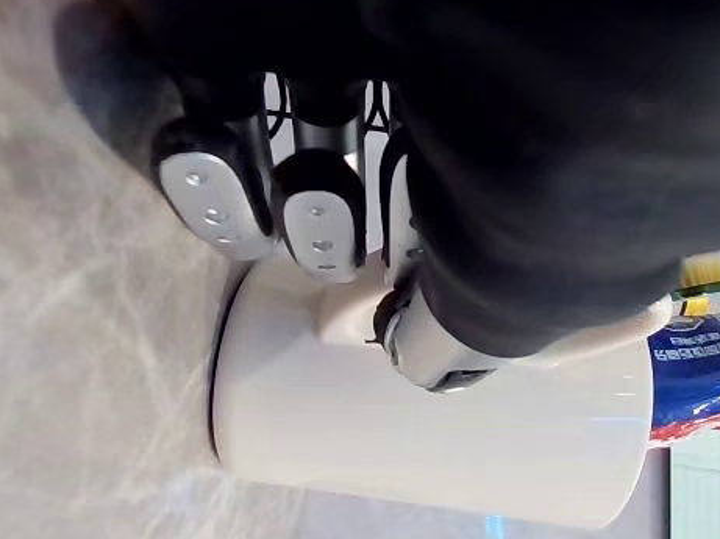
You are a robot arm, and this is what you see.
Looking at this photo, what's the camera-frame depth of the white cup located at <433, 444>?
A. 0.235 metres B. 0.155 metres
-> B.
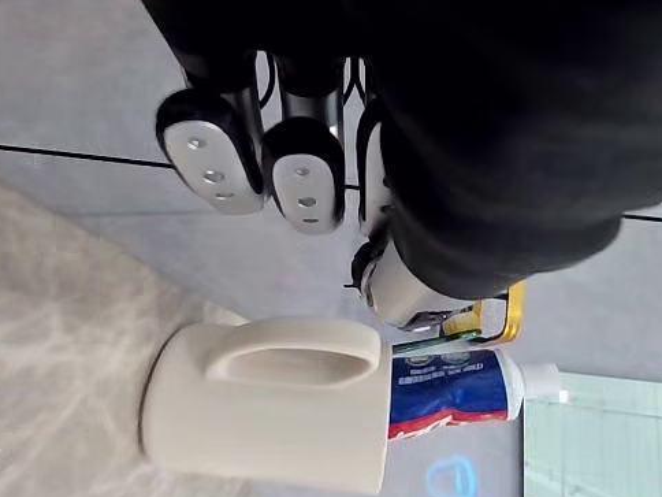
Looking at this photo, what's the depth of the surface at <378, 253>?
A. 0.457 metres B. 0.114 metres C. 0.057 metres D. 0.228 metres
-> B.
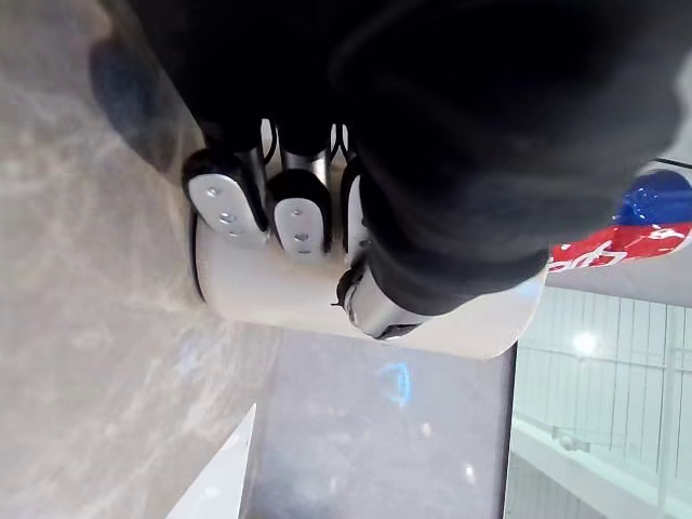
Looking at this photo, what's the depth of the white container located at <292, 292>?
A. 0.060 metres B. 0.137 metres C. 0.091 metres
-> B.
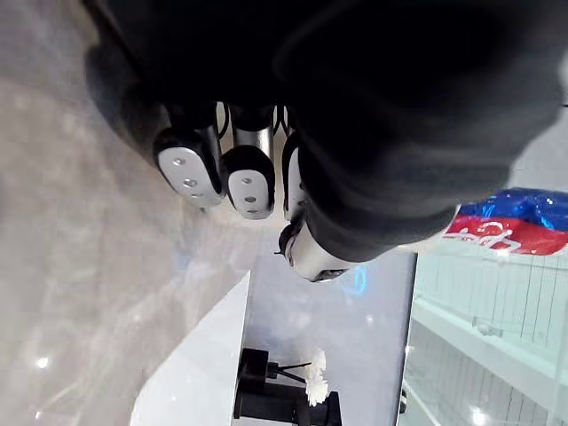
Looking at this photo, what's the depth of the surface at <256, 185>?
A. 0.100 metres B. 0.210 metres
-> A.
